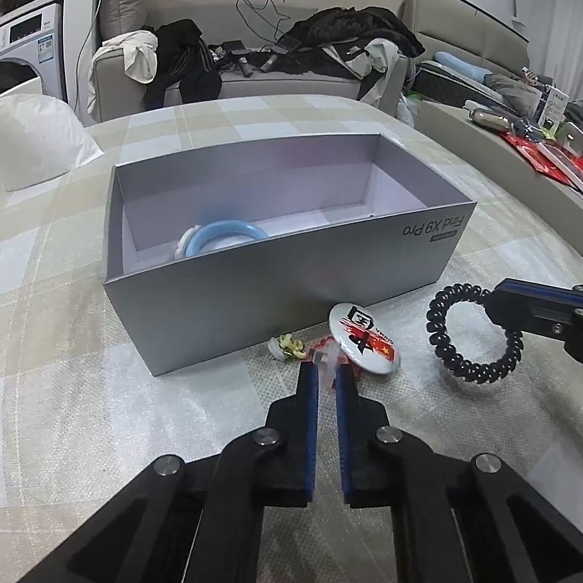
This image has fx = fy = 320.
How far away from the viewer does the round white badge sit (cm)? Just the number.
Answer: 14.6
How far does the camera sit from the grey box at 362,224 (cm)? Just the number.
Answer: 12.6
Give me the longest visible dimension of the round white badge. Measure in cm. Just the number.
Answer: 4.1
